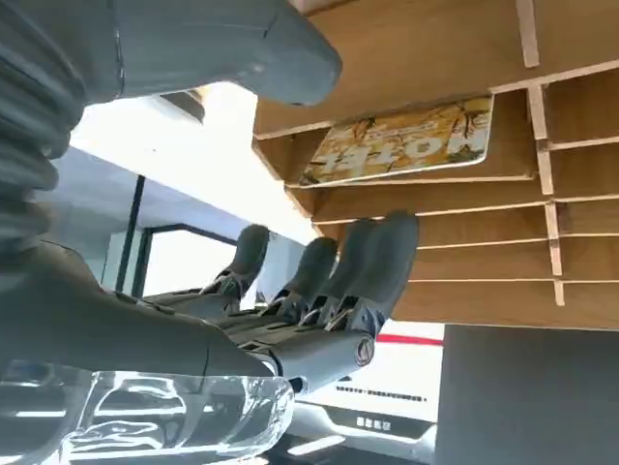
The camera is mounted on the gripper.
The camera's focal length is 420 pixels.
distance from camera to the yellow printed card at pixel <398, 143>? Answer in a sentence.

In camera coordinates, the yellow printed card at pixel <398, 143> has a depth of 120mm.

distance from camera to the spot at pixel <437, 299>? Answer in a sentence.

In camera coordinates, the spot at pixel <437, 299> has a depth of 229mm.

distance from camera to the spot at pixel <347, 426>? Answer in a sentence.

In camera coordinates, the spot at pixel <347, 426> has a depth of 5981mm.

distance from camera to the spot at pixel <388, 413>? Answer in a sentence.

In camera coordinates, the spot at pixel <388, 413> has a depth of 5833mm.

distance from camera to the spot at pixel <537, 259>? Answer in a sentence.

In camera coordinates, the spot at pixel <537, 259> has a depth of 184mm.

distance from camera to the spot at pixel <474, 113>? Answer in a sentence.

In camera coordinates, the spot at pixel <474, 113> has a depth of 117mm.

